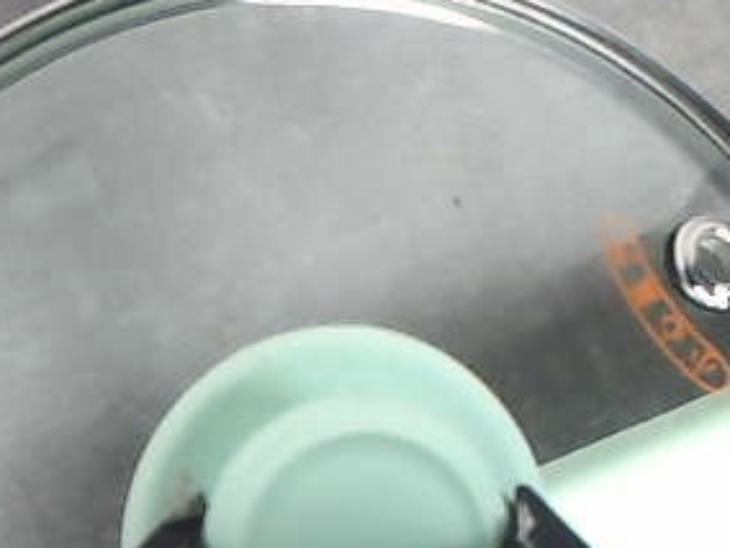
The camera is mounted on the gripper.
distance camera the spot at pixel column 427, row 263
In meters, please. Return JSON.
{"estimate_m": 0.369}

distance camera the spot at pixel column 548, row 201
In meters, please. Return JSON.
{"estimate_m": 0.372}

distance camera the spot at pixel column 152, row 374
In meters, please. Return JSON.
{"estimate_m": 0.360}

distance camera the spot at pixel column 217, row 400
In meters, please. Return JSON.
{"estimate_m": 0.120}

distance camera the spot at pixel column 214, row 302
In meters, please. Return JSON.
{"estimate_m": 0.364}

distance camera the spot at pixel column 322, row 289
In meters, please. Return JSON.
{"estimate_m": 0.367}

